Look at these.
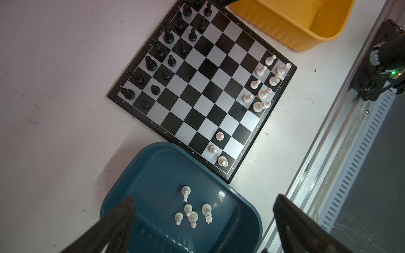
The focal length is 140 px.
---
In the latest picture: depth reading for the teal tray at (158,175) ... 28.0 cm.
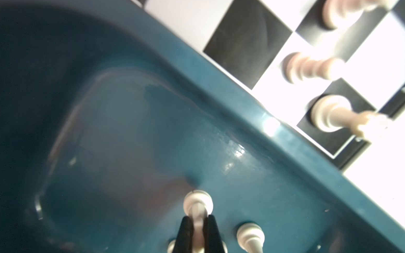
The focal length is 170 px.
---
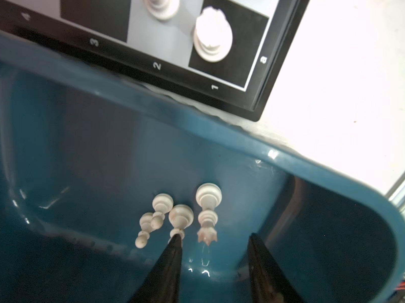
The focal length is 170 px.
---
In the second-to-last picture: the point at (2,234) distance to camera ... 9.3 cm.
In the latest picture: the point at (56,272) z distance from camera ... 14.1 cm.
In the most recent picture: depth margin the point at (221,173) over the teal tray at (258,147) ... 7.8 cm.
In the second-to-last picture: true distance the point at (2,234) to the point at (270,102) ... 16.7 cm.
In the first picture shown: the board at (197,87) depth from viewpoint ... 28.5 cm.
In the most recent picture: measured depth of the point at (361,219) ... 7.3 cm.
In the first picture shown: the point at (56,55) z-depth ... 27.4 cm.
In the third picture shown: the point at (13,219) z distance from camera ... 14.3 cm.
